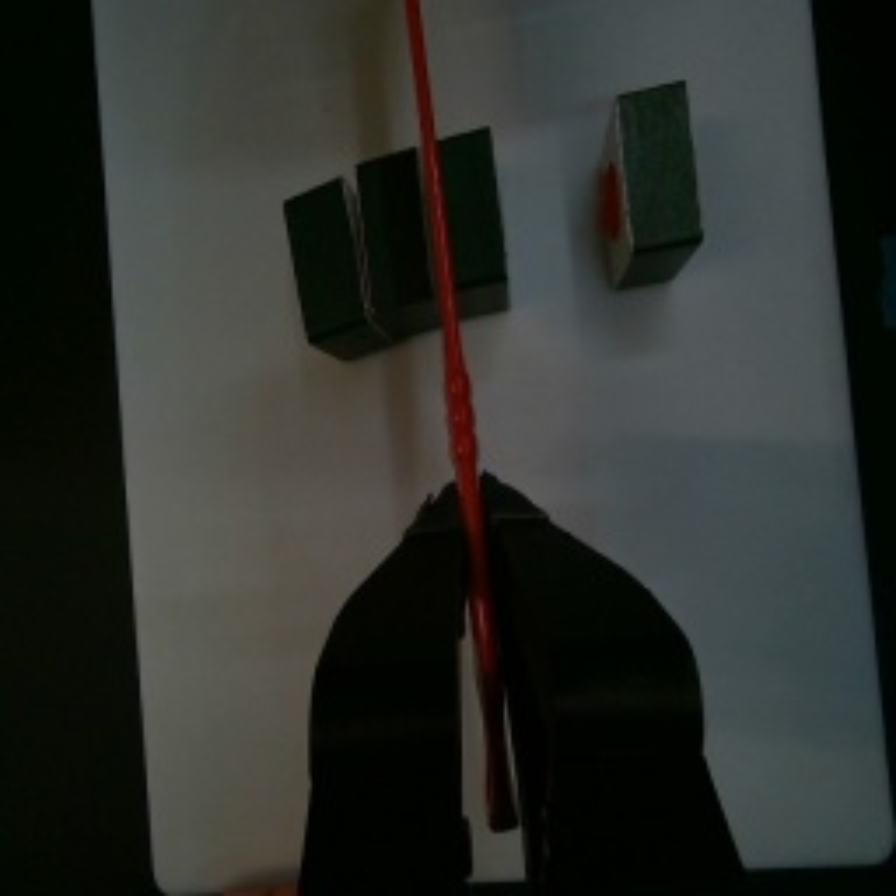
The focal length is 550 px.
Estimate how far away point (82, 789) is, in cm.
22.4
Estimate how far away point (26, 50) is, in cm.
22.8
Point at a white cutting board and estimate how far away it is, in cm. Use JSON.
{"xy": [694, 432], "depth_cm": 18.8}
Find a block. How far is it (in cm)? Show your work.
Pixel: (341, 320)
Edge pixels: (298, 282), (365, 262)
Apparent size = sqrt((365 - 298)**2 + (282 - 262)**2) = 70 px
Actual size ~ 2.2 cm
Distance = focal length * actual size / apparent size = 550 * 2.2 / 70 = 17.3 cm
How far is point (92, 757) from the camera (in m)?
0.223
